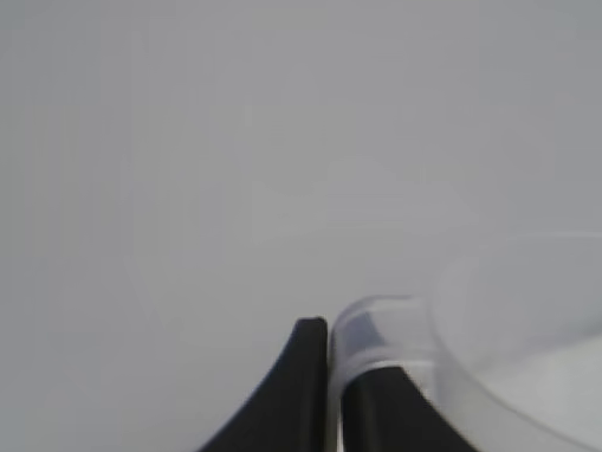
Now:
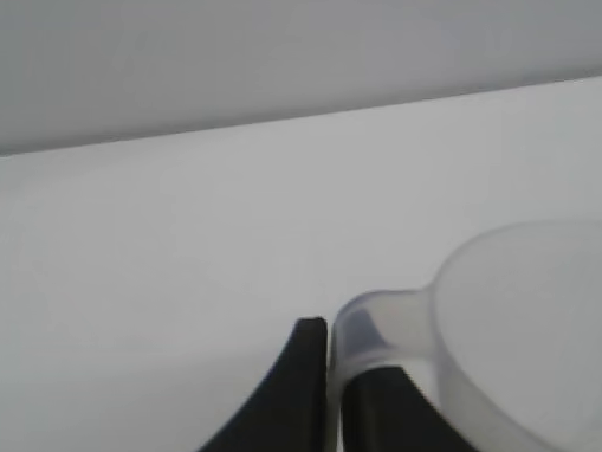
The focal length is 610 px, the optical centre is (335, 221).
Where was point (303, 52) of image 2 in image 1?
hidden
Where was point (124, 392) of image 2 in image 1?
out of view
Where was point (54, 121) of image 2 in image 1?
out of view
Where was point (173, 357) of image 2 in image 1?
out of view
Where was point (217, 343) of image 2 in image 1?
out of view
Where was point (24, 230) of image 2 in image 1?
out of view
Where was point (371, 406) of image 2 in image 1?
on the gripper
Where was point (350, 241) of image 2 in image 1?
out of view
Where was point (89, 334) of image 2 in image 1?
out of view
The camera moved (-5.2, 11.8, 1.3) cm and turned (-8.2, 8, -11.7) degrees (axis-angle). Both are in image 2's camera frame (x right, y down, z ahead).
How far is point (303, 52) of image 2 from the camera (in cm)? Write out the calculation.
In image 1: hidden, so can't triangulate
Depth by eye ≈ 33.6 cm
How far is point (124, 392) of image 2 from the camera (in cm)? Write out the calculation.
In image 1: out of view, so can't triangulate
Depth by eye ≈ 21.9 cm
